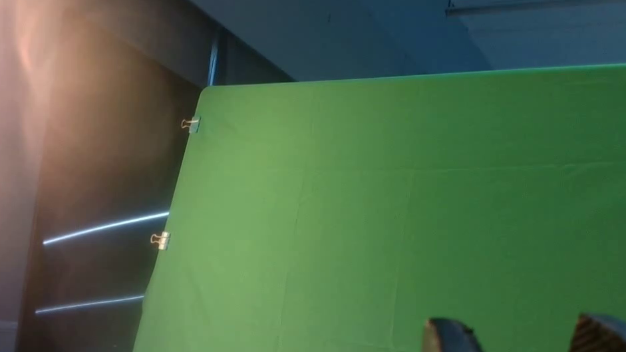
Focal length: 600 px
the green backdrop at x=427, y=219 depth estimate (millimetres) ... 814
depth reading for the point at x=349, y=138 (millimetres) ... 920
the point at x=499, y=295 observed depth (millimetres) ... 732
